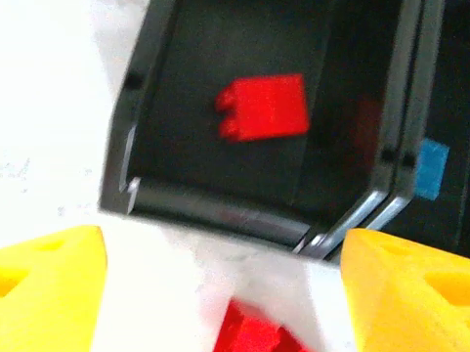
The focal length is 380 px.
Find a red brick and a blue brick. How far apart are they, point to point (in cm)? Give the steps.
Red brick: at (263, 105), depth ≈ 20.5 cm
Blue brick: at (432, 168), depth ≈ 23.2 cm
Gap across the image ≈ 11.3 cm
Depth gap = 23.2 - 20.5 = 2.7 cm
Straight-line distance = sqrt(gap across the image^2 + depth gap^2) = sqrt(11.3^2 + 2.7^2) = 11.6 cm
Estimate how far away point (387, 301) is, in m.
0.07
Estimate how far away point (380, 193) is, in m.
0.17
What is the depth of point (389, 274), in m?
0.07
